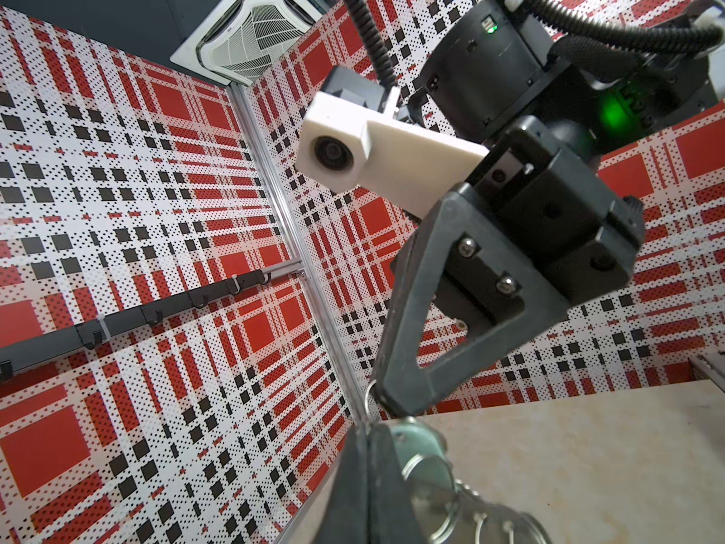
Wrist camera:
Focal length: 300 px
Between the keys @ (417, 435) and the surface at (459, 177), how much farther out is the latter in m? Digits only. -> 0.051
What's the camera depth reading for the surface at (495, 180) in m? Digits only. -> 0.131
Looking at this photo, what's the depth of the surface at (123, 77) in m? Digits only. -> 0.596
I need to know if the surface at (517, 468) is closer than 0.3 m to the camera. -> no
